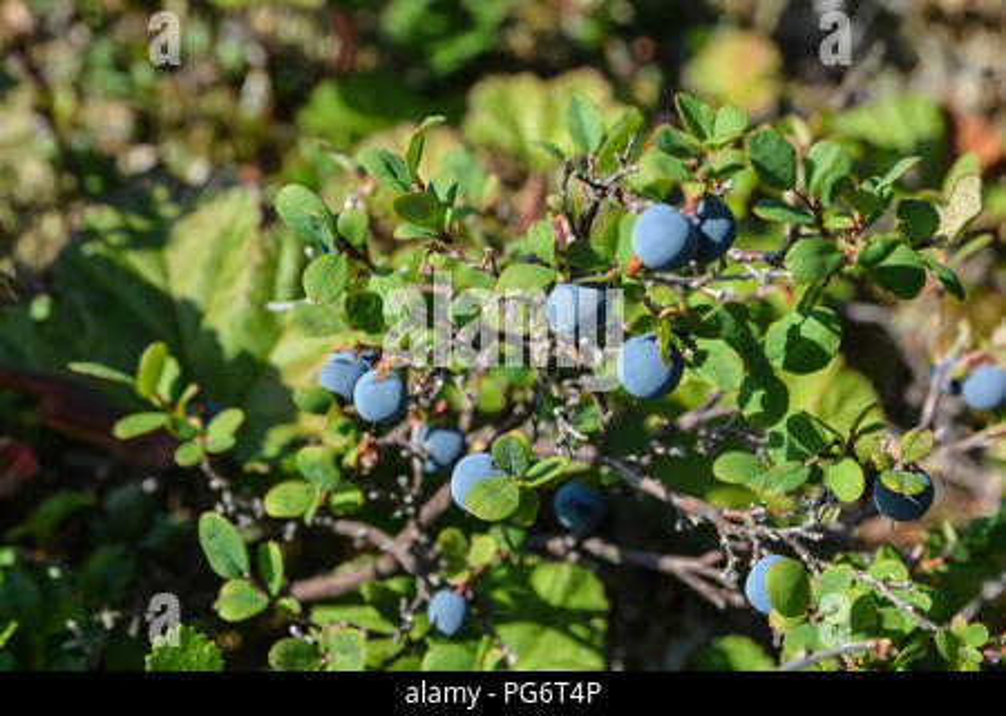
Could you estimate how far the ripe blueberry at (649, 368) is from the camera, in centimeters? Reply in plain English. Relative to the camera, the ripe blueberry at (649, 368) sits at a depth of 16.6 cm.
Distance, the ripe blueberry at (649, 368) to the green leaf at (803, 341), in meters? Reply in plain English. As the crow flies, the ripe blueberry at (649, 368) to the green leaf at (803, 341) is 0.020 m.
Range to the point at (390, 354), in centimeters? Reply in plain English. The point at (390, 354) has a depth from the camera of 18.0 cm.
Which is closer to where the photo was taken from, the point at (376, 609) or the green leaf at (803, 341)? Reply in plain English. In this photo, of the point at (376, 609) and the green leaf at (803, 341), the one closer to the camera is the green leaf at (803, 341).
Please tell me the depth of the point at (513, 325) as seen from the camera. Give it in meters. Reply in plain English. The depth of the point at (513, 325) is 0.183 m.
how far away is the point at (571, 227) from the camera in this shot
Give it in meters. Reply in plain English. The range from the camera to the point at (571, 227) is 0.176 m.
